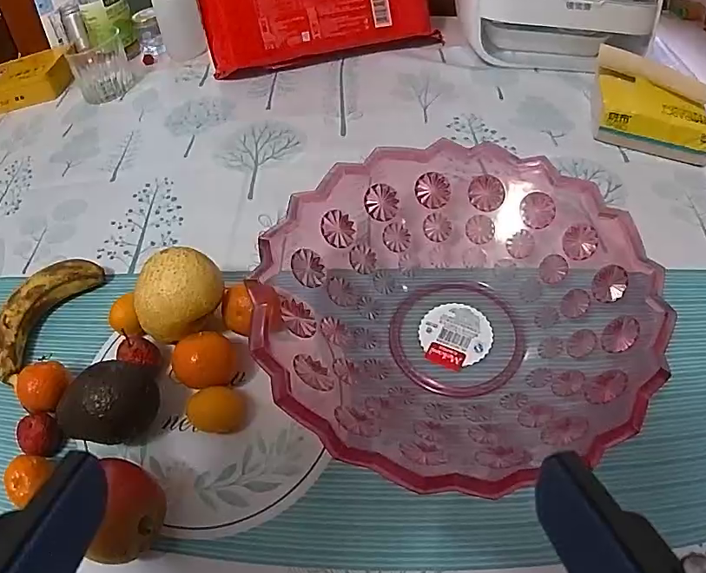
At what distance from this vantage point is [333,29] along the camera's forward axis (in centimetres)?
61.4

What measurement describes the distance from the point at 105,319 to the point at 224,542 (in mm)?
220

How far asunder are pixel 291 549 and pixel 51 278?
30.6 centimetres

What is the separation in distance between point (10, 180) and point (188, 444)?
460 millimetres

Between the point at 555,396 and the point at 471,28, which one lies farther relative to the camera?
the point at 471,28

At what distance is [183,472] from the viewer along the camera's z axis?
329 millimetres

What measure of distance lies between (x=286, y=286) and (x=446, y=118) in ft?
1.02

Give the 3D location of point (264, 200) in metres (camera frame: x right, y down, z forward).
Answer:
(-0.083, -0.081, 0.489)

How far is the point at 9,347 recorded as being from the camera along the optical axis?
37.4cm

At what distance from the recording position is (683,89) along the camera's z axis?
46.6cm

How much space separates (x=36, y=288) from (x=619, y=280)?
1.539 feet

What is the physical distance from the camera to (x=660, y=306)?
308 mm

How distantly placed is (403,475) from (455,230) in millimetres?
224

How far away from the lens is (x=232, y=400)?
337 millimetres

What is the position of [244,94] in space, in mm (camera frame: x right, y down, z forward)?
(-132, -240, 619)

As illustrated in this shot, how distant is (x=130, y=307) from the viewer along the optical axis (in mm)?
384

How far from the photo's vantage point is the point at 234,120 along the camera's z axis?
0.58 m

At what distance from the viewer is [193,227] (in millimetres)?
473

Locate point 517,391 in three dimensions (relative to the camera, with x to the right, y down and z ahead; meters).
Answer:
(0.113, 0.071, 0.346)

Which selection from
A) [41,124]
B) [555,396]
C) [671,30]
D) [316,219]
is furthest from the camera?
[671,30]

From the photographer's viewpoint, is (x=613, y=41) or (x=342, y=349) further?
(x=613, y=41)

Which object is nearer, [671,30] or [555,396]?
[555,396]

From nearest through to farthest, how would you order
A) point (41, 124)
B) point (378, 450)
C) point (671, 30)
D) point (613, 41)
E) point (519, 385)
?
point (378, 450), point (519, 385), point (613, 41), point (41, 124), point (671, 30)
